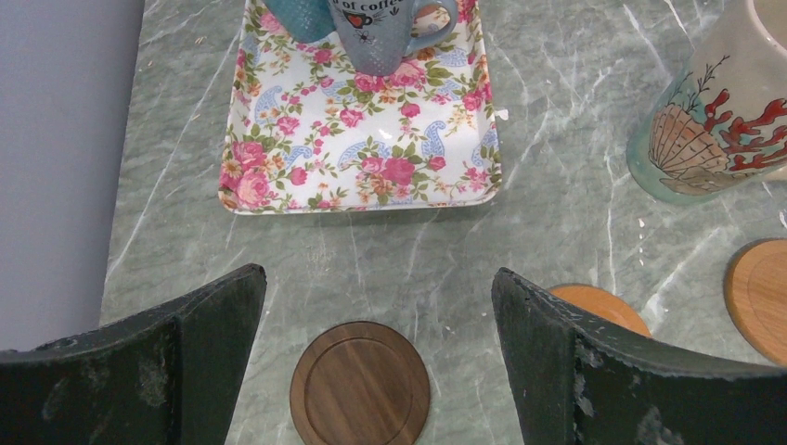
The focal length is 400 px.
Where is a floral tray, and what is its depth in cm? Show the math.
Location: (351, 141)
Opposite edges: (230, 107), (492, 107)
Span in the image = 492 - 230 = 262 px
Real span ~ 21.5 cm
Distance from the camera = focal length * real span / span in the image = 400 * 21.5 / 262 = 32.8 cm
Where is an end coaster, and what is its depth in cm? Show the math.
Location: (359, 389)
Opposite edges: (291, 383), (429, 383)
Span in the image = 429 - 291 = 138 px
Real span ~ 8.9 cm
Distance from the camera = focal length * real span / span in the image = 400 * 8.9 / 138 = 25.8 cm
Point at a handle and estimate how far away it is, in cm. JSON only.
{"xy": [419, 42], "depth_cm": 32.3}
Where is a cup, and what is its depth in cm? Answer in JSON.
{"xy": [709, 141], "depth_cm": 23.1}
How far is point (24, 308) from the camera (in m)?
0.26
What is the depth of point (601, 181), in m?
0.31
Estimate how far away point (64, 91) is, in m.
0.32
